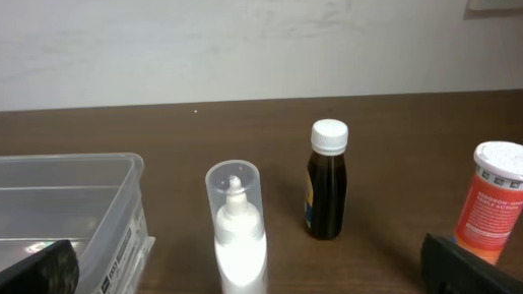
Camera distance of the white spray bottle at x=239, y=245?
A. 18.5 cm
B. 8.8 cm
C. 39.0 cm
A. 18.5 cm
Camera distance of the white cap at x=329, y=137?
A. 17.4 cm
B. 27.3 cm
B. 27.3 cm
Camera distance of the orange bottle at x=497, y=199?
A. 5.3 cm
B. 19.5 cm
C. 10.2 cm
B. 19.5 cm
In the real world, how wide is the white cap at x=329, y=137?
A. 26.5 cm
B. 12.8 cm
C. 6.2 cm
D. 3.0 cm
D. 3.0 cm
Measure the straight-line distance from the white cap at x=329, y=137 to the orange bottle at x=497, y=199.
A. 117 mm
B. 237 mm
A. 117 mm
